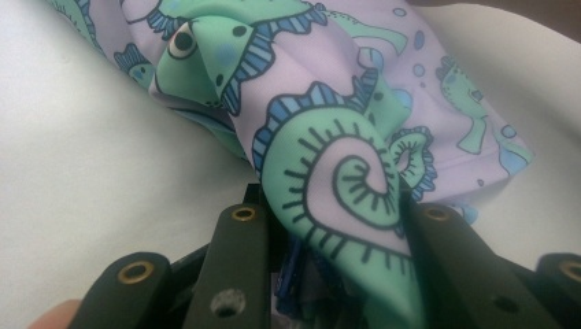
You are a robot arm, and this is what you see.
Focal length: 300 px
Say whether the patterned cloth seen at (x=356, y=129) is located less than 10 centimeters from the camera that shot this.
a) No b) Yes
b
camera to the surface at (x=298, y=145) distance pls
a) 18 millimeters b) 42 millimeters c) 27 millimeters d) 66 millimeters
d
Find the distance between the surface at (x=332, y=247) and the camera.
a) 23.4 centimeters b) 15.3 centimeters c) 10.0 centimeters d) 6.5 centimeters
d
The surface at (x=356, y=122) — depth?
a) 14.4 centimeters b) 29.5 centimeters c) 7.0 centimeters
c
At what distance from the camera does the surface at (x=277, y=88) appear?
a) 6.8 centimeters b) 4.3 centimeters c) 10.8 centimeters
a
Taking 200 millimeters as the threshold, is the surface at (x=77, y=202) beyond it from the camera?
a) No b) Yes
a
